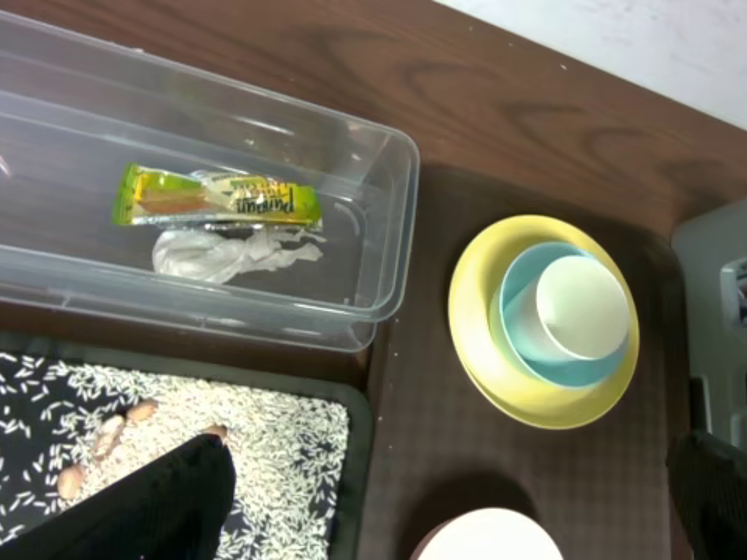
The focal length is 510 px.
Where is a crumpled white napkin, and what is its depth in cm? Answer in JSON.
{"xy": [232, 254], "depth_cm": 34.9}
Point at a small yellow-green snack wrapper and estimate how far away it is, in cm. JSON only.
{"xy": [218, 198], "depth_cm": 36.5}
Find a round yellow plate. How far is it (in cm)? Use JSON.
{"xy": [475, 357], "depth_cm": 41.5}
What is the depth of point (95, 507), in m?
0.064
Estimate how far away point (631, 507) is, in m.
0.431
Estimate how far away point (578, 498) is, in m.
0.416
